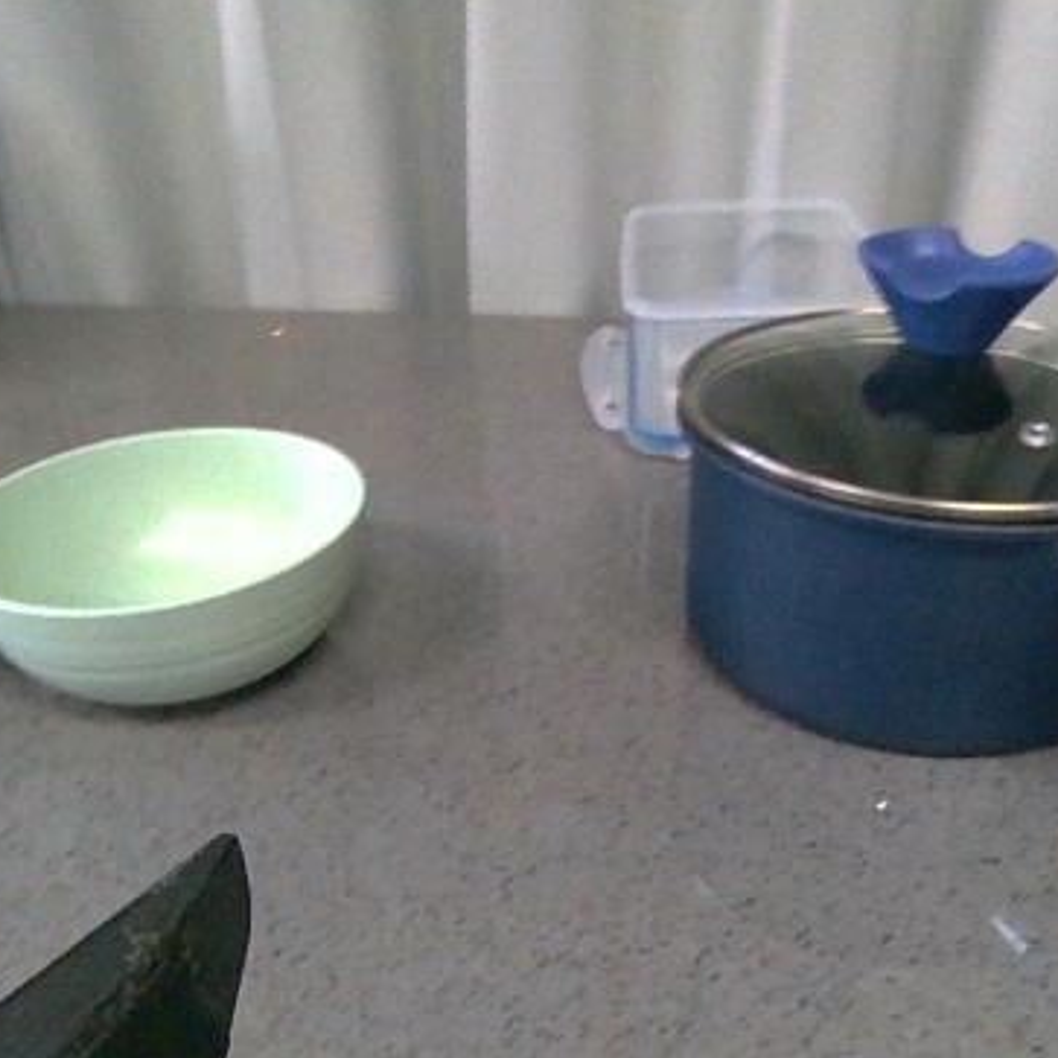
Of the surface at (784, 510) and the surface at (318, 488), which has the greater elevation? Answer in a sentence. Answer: The one that's higher is the surface at (784, 510).
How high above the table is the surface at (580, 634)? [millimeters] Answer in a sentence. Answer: Relative to the table, the height of the surface at (580, 634) is 0 mm.
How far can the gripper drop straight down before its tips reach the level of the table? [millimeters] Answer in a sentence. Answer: The fingertips are 142 mm off the table.
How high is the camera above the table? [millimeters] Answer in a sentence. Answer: The lens's height over the table is 217 mm.
